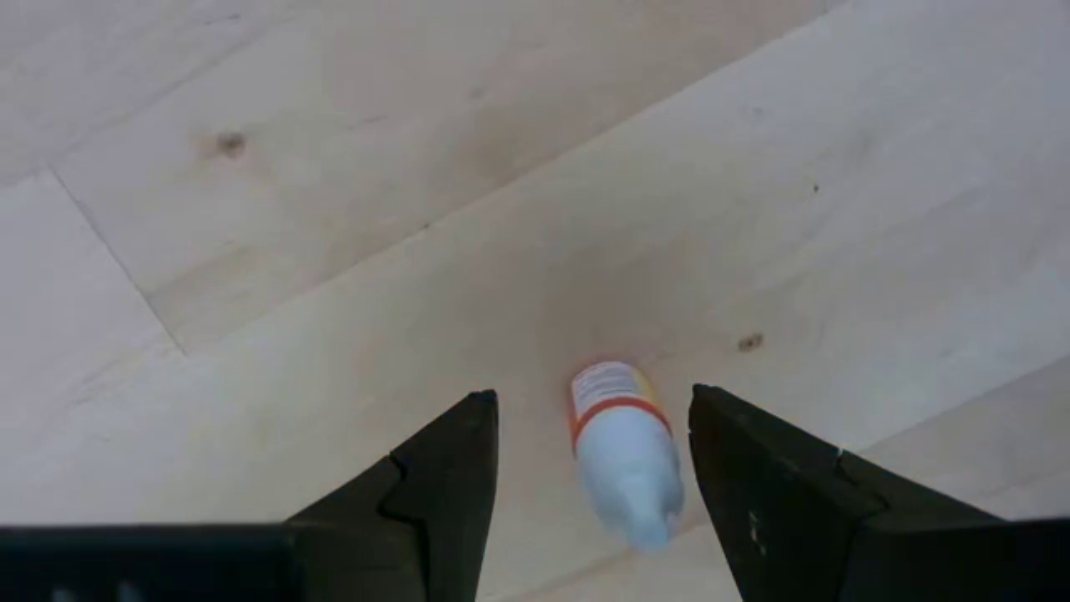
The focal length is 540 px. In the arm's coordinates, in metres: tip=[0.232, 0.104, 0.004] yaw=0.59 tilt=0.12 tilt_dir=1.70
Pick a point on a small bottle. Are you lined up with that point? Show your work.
Small bottle: pixel (622, 433)
Going straight down, the gripper lands at: (589, 400)
Gap right in the picture ≈ 0.003 m
Gap up in the picture ≈ 0.001 m
Picture right, in the arm's axes = (cos(yaw), sin(yaw)) = (cos(0.59), sin(0.59)) = (0.831, 0.556)
Picture up, in the arm's axes = (-sin(yaw), cos(yaw)) = (-0.556, 0.831)
Move = gap right · picture right + gap up · picture up = 0.003 · (0.831, 0.556) + 0.001 · (-0.556, 0.831) = (0.002, 0.002) m
Target = tip + move = (0.232, 0.104) + (0.002, 0.002) = (0.234, 0.106) m
Length of the move = √(0.002² + 0.002²) = 0.003 m
Lined up (within 0.02 m)? 0.003 < 0.02, so yes
